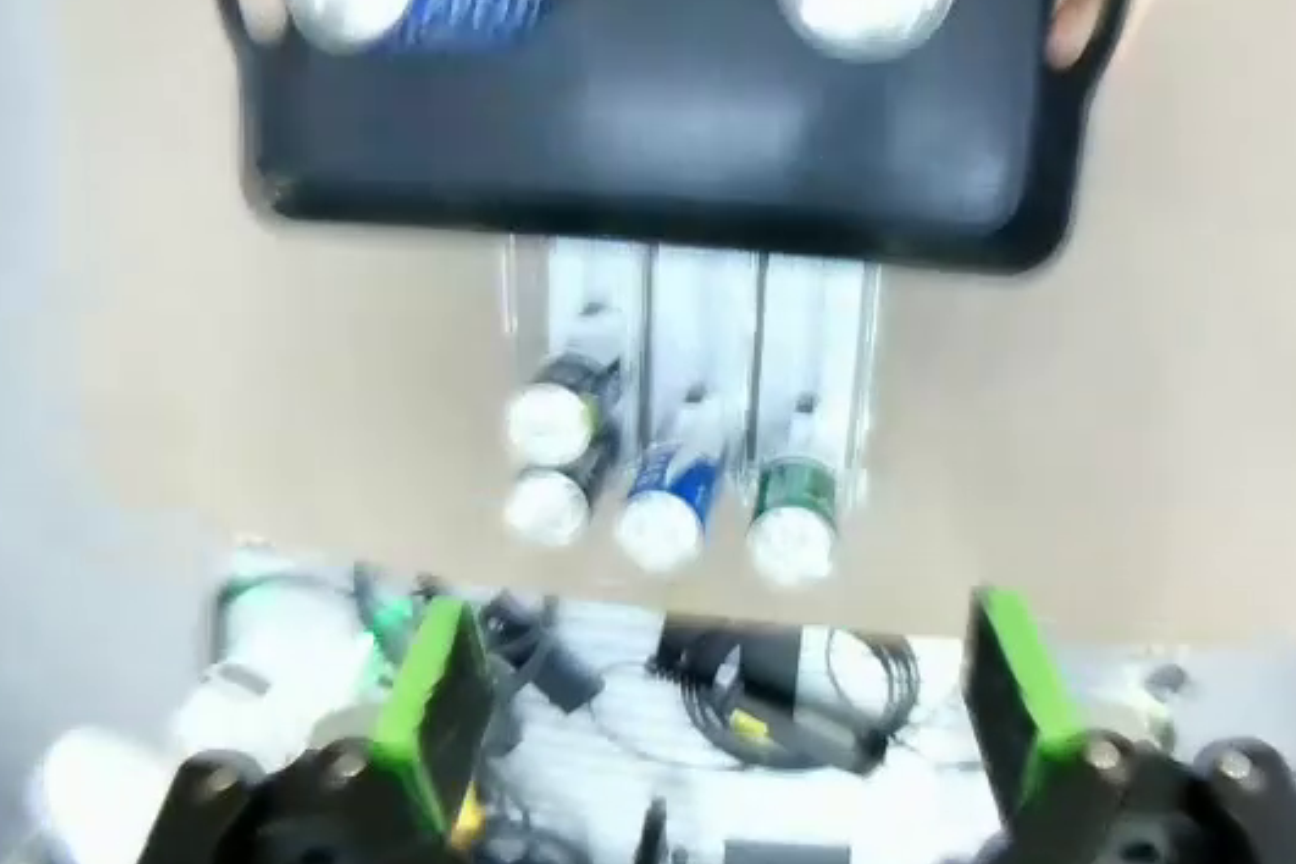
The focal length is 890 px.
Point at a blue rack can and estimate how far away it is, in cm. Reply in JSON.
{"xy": [672, 496], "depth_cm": 49.6}
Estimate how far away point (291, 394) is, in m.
0.66
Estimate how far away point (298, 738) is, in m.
0.72
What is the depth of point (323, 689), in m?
0.78
